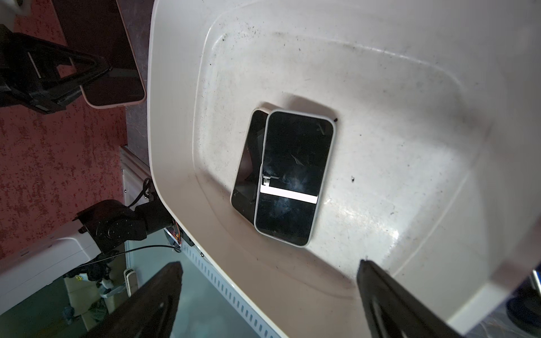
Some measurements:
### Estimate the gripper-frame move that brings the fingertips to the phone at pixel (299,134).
Right: 3.3 centimetres; up: 2.5 centimetres; forward: 13.3 centimetres.

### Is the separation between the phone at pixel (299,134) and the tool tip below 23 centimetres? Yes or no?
Yes.

